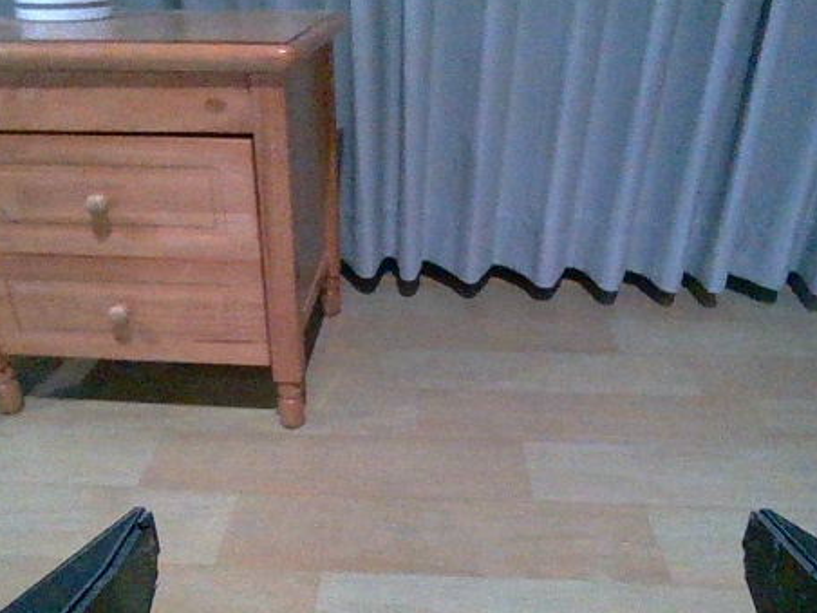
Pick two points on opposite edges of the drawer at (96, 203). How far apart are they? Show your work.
Real size: about 14.2 cm
Edges: (95, 256), (98, 137)
Apparent size = sqrt((98 - 95)^2 + (256 - 137)^2) = 119 px
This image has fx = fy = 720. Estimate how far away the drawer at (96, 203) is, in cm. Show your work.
Depth = focal length * real size / apparent size = 720 * 14.2 / 119 = 85.9 cm
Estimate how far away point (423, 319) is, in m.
1.292
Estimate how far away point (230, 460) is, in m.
0.968
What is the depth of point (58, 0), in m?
0.866
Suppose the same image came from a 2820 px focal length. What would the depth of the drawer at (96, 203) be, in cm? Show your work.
Depth = focal length * real size / apparent size = 2820 * 14.2 / 119 = 336.5 cm
